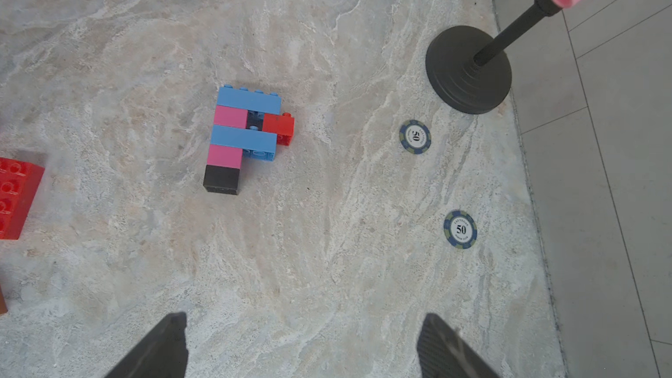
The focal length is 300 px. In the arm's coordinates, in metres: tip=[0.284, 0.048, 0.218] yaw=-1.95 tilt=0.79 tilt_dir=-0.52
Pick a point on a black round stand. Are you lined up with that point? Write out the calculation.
Black round stand: at (467, 69)
Spot straight below the gripper: (270, 283)
Offset right in the picture: about 0.237 m
Offset up in the picture: about 0.233 m
Picture right, in the arm's axes = (cos(yaw), sin(yaw)) = (cos(-1.95), sin(-1.95)) = (-0.370, -0.929)
Picture up, in the arm's axes = (-sin(yaw), cos(yaw)) = (0.929, -0.370)
Move = offset right * picture right + offset up * picture up = 0.237 * (-0.370, -0.929) + 0.233 * (0.929, -0.370) = (0.129, -0.306) m
New position = tip + move = (0.284, 0.048) + (0.129, -0.306) = (0.413, -0.258) m
Length of the move = sqrt(0.129^2 + (-0.306)^2) = 0.332 m
Lined up (within 0.02 m)? 0.332 >= 0.02, so no
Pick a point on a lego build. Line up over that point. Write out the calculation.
Lego build: at (245, 138)
Spot straight below the gripper: (270, 283)
Offset right in the picture: about -0.031 m
Offset up in the picture: about 0.126 m
Picture right, in the arm's axes = (cos(yaw), sin(yaw)) = (cos(-1.95), sin(-1.95)) = (-0.370, -0.929)
Picture up, in the arm's axes = (-sin(yaw), cos(yaw)) = (0.929, -0.370)
Move = offset right * picture right + offset up * picture up = -0.031 * (-0.370, -0.929) + 0.126 * (0.929, -0.370) = (0.129, -0.018) m
New position = tip + move = (0.284, 0.048) + (0.129, -0.018) = (0.413, 0.030) m
Length of the move = sqrt(0.129^2 + (-0.018)^2) = 0.130 m
Lined up before moving (within 0.02 m)? 0.130 >= 0.02, so no
